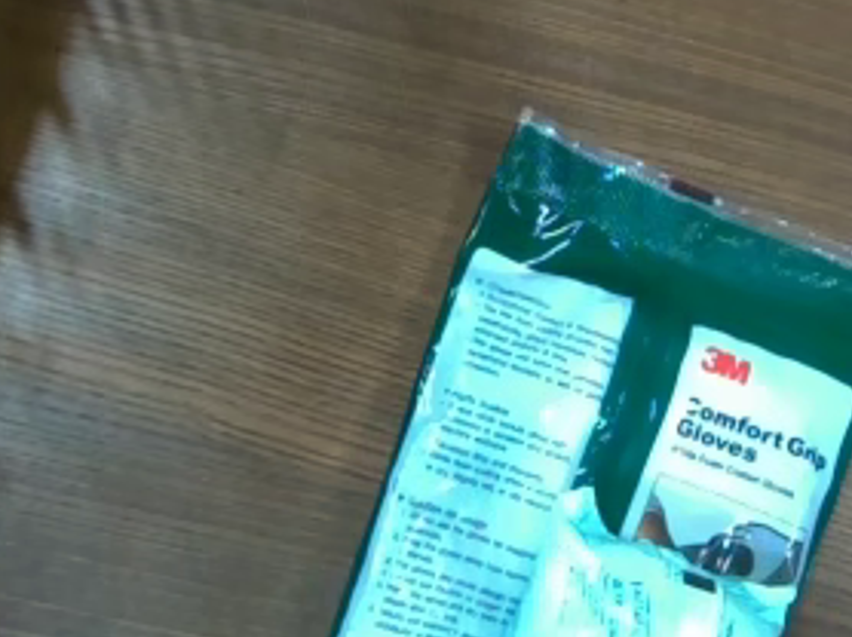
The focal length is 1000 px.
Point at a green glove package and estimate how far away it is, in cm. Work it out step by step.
Pixel: (657, 341)
Endpoints: (393, 467), (788, 601)
Span in pixels = √((788 − 393)² + (601 − 467)²) = 417 px
True span ≈ 12.4 cm
Distance = focal length × true span / span in pixels = 1000 × 12.4 / 417 = 29.7 cm
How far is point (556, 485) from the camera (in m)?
0.293
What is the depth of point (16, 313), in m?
0.295
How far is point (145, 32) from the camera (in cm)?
31.0
